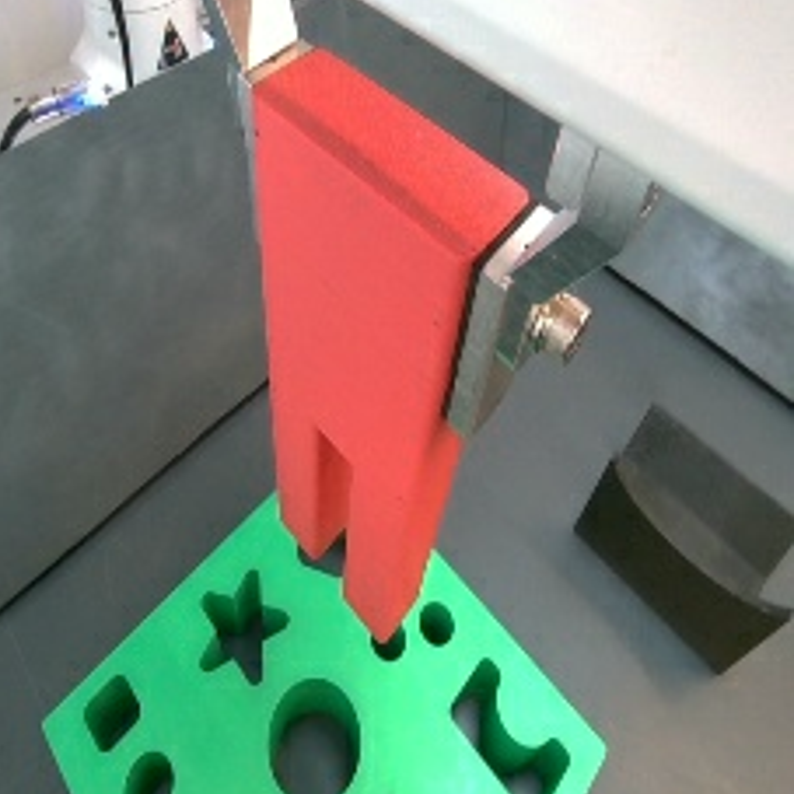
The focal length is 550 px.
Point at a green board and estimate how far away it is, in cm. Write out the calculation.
Pixel: (211, 708)
Endpoints: (89, 676), (543, 676)
Size in pixels = 543 - 89 = 454 px
Actual size ≈ 27.3 cm
Distance from the camera = focal length × actual size / size in pixels = 550 × 27.3 / 454 = 33.1 cm
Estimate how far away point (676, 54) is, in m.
0.063
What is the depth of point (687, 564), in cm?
36.5
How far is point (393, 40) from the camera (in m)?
0.518
